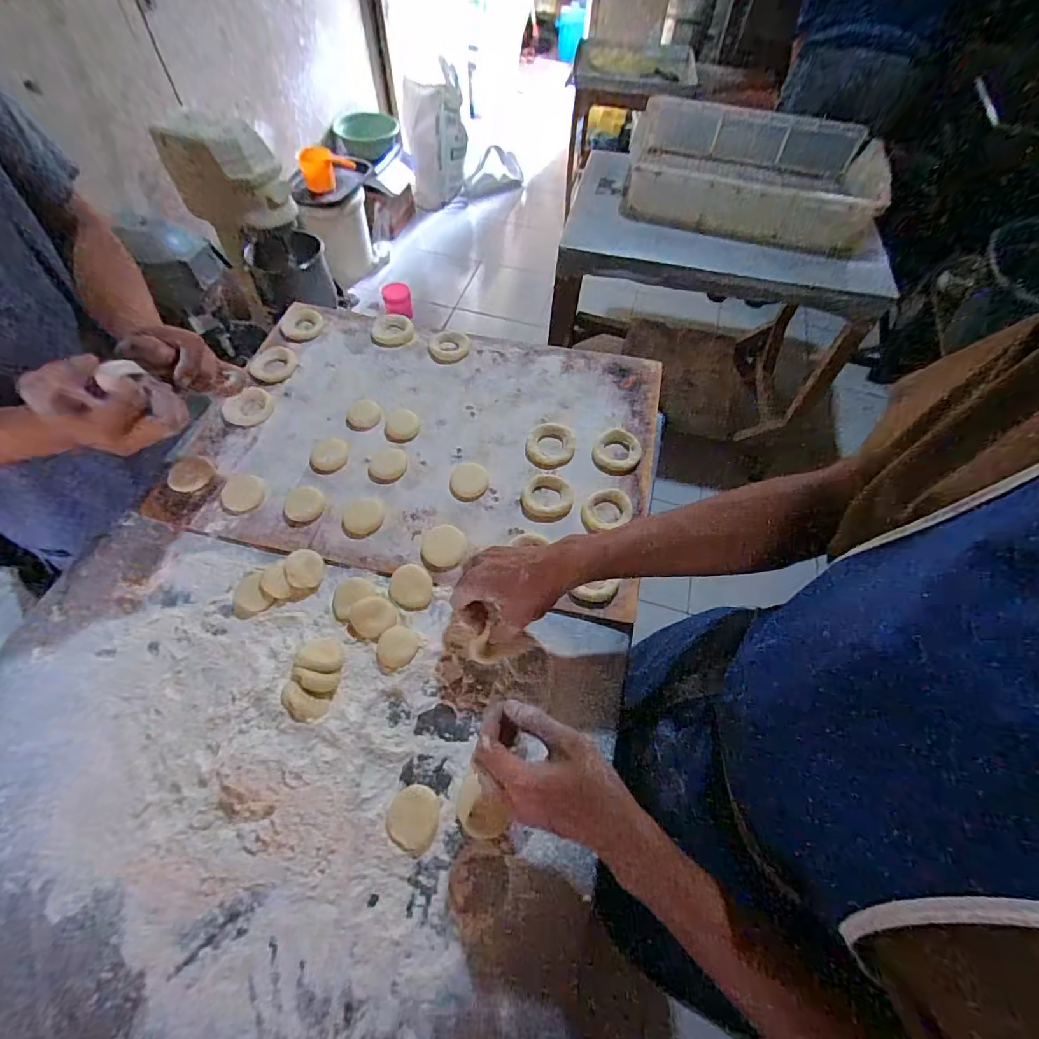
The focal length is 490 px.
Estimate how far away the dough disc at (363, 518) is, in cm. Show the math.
Opposite edges: (341, 518), (384, 518)
Real size ≈ 5.1 cm
Apparent size = 384 − 341 = 43 px
Distance from the camera = focal length × real size ÷ apparent size = 490 × 5.1 ÷ 43 = 58.1 cm
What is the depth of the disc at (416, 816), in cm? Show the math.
Opposite edges: (414, 784), (414, 856)
Real size ≈ 6.3 cm
Apparent size = 856 − 784 = 72 px
Distance from the camera = focal length × real size ÷ apparent size = 490 × 6.3 ÷ 72 = 42.9 cm
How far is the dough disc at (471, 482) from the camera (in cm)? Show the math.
Opposite edges: (449, 482), (489, 482)
Real size ≈ 5.1 cm
Apparent size = 489 − 449 = 40 px
Distance from the camera = focal length × real size ÷ apparent size = 490 × 5.1 ÷ 40 = 62.5 cm
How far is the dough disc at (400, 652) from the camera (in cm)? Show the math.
Opposite edges: (395, 625), (395, 672)
Real size ≈ 4.9 cm
Apparent size = 672 − 625 = 47 px
Distance from the camera = focal length × real size ÷ apparent size = 490 × 4.9 ÷ 47 = 51.1 cm
